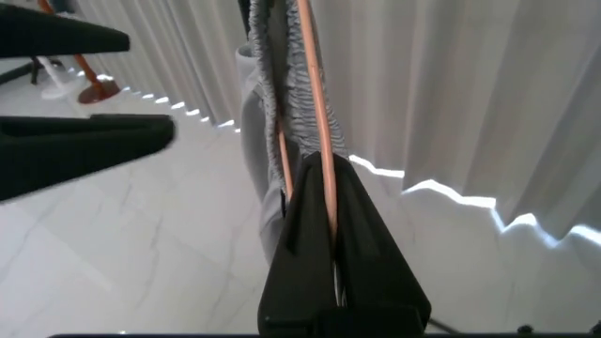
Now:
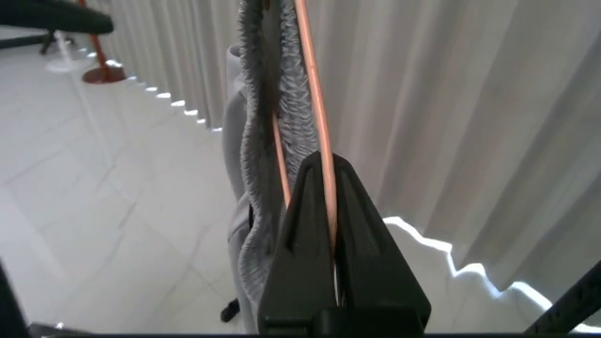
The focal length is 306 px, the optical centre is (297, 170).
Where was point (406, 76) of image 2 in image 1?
[417, 29]
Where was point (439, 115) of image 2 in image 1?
[462, 66]
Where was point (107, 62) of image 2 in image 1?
[98, 78]
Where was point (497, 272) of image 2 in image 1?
[551, 221]
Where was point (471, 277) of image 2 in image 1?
[523, 229]
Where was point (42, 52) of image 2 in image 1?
[33, 81]
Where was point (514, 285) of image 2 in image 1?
[572, 231]
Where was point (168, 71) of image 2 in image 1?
[160, 75]
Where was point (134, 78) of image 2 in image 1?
[128, 88]
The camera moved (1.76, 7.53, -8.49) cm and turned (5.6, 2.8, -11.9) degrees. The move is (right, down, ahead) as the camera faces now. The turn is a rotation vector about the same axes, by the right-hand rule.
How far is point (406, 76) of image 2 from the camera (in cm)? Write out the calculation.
In image 1: (417, 29)
Lens distortion: small
Without the rotation = (417, 29) rotated by (-5.6, -2.8, 11.9) degrees = (418, 90)
Parallax in y = 90 - 76 = 14 px
Pixels from centre = 90 - 170 = -80 px
Depth = (focal length * move down - pixels from centre * move ahead) / parallax = (306 * 7.53 - (-80) * (-8.49)) / 14 = (2304.18 - 679.2) / 14 = 1624.98 / 14 = 116.1 cm
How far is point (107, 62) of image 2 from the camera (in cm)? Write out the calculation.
In image 1: (98, 78)
Lens distortion: small
Without the rotation = (98, 78) rotated by (-5.6, -2.8, 11.9) degrees = (103, 67)
Parallax in y = 67 - 62 = 5 px, too small to triangulate
Depth by eye ≈ 305.8 cm
